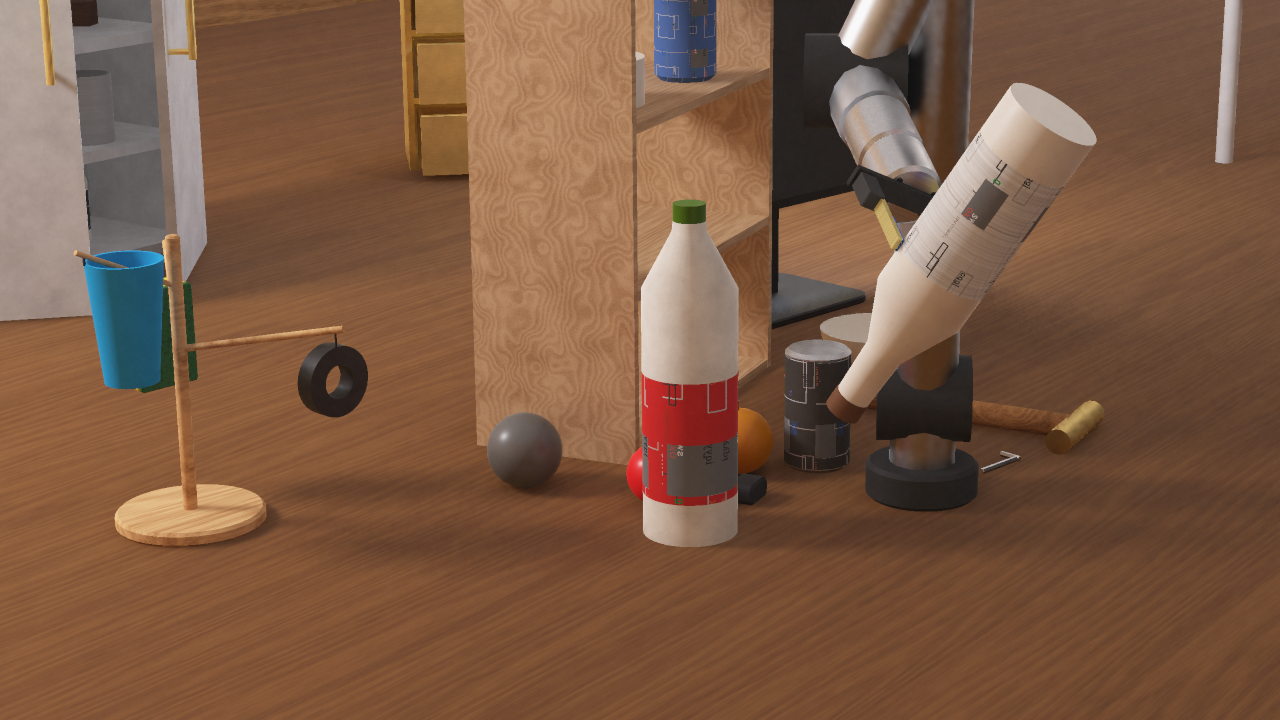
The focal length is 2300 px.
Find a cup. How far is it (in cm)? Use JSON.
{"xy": [128, 316], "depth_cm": 203.9}
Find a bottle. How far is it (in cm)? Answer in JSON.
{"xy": [689, 388], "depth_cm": 205.9}
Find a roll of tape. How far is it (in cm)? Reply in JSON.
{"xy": [318, 374], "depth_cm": 207.7}
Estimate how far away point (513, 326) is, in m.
2.335
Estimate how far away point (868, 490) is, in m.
2.218
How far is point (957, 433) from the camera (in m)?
2.180
